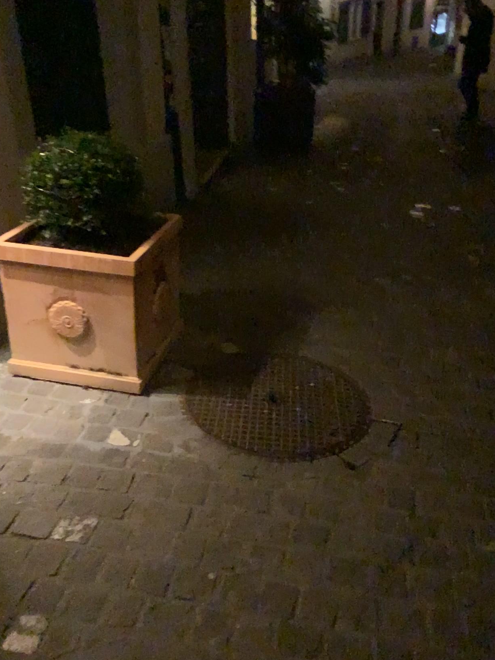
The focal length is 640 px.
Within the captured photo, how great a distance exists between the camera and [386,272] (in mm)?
3656

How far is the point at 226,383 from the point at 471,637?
1.30m

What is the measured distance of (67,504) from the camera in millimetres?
1894

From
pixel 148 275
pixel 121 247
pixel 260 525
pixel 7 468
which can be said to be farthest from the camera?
pixel 148 275

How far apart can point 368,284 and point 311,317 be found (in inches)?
21.7

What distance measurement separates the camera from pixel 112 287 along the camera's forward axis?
7.58 feet

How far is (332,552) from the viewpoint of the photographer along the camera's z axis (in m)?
1.77

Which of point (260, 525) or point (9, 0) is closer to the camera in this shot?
point (260, 525)

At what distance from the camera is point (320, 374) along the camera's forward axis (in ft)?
8.63

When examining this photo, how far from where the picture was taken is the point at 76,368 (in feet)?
8.02

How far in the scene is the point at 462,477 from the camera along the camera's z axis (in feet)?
6.80

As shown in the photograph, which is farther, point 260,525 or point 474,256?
point 474,256

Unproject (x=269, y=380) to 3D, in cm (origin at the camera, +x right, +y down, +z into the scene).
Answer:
(9, 21, 259)

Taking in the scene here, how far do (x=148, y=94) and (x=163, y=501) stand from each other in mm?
3029

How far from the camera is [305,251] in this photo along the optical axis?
3967 mm

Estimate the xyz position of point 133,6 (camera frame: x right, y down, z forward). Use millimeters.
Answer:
(-705, -2001, 3871)

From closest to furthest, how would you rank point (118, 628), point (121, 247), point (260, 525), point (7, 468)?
point (118, 628), point (260, 525), point (7, 468), point (121, 247)

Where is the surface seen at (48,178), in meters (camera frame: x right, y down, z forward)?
(-0.70, -0.54, 2.22)

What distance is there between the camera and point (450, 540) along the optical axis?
5.98 ft

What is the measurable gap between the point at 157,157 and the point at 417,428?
9.13 ft

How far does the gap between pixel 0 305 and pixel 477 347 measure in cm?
206

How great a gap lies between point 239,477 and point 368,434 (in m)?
0.52

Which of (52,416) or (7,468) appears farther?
(52,416)
